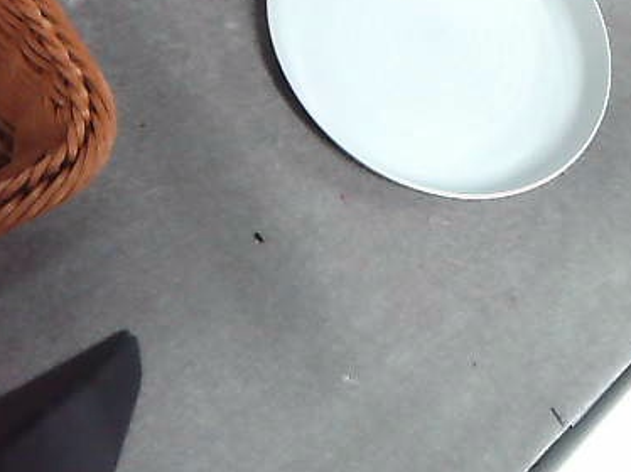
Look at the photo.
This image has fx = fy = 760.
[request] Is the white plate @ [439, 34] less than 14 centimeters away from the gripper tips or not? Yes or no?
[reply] No
